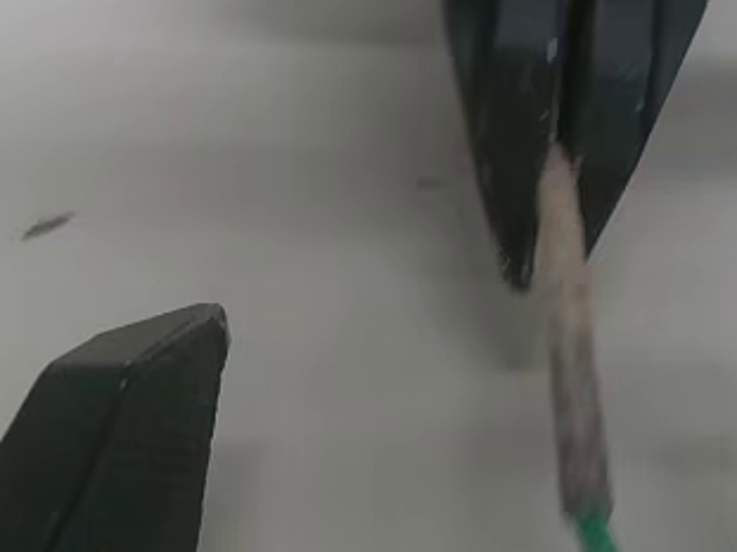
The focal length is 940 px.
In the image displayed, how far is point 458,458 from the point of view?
121mm

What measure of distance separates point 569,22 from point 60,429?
8.0cm

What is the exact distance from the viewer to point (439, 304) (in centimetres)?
13.4

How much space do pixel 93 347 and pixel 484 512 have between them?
5.5cm

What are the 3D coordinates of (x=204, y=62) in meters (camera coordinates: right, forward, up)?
(-0.029, 0.169, 0.038)

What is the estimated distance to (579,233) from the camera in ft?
0.36

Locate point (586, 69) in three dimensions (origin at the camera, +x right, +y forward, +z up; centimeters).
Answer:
(2.7, 11.2, 2.5)

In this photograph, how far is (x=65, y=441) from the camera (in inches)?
2.70

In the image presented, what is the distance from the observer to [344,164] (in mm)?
152

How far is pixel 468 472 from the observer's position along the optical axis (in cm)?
12.0

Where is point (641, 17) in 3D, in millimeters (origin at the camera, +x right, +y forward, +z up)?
(34, 112, 32)

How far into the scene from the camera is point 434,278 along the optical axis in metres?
0.14

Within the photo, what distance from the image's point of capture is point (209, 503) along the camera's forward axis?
12.1 centimetres

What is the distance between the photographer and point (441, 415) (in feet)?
0.41

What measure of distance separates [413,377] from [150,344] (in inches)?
1.99
